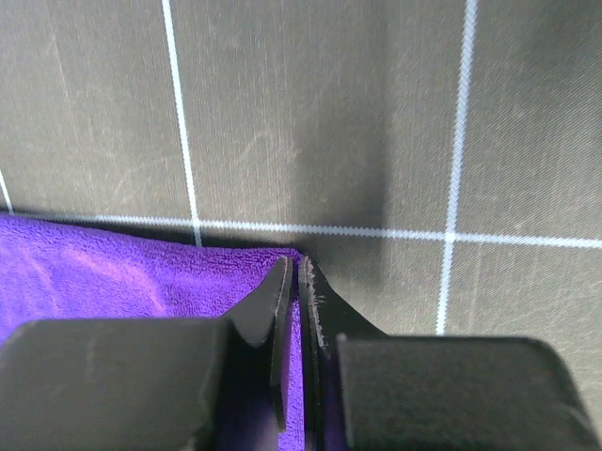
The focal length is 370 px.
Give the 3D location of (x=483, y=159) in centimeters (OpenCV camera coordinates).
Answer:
(6.1, -2.2, 12.3)

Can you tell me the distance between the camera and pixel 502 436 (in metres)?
0.028

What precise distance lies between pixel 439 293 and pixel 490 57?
3.31 inches

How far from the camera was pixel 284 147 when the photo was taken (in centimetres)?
14.0

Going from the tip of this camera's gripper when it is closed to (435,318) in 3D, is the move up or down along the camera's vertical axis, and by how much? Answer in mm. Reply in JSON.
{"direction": "down", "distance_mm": 19}

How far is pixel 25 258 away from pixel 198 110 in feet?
0.414

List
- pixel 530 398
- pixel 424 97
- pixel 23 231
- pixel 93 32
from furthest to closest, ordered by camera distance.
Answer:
pixel 23 231 → pixel 93 32 → pixel 424 97 → pixel 530 398

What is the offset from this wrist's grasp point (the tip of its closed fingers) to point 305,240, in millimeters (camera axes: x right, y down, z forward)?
(4, -12, 1)

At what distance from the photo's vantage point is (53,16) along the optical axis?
148 millimetres

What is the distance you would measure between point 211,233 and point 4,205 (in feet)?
0.391

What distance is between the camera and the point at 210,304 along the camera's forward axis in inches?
6.55

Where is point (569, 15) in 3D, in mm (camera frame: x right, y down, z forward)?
(77, -60, 105)

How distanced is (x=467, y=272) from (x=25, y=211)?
211mm

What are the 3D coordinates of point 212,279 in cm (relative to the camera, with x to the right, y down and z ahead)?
(-3.9, 2.4, 16.0)

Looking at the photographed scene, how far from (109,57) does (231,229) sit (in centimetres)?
8.5

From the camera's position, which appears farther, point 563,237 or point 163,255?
point 163,255

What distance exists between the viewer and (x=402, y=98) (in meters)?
0.124

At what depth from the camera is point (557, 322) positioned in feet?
0.440

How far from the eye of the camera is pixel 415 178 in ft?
0.430

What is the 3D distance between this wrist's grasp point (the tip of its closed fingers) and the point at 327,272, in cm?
1.4

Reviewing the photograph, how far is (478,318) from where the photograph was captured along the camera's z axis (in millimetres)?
142

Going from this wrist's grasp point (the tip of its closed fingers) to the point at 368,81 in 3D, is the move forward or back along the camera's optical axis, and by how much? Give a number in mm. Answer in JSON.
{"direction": "back", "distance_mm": 25}

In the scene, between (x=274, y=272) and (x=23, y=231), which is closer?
(x=274, y=272)

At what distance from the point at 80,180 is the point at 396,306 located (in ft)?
0.504

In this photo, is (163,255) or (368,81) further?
(163,255)

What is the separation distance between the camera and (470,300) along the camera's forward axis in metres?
0.140

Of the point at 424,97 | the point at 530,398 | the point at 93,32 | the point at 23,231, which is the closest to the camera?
the point at 530,398
